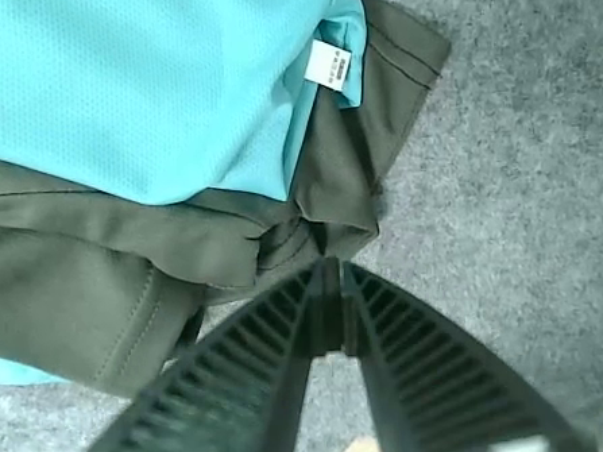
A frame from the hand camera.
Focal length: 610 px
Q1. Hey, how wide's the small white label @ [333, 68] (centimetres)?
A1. about 1.3 cm

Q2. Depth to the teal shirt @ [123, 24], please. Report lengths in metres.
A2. about 0.169 m

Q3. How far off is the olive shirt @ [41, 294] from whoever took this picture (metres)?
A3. about 0.185 m

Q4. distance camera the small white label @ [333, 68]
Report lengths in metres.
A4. about 0.194 m

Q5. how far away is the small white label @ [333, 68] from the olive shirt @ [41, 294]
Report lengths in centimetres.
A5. about 11.2 cm

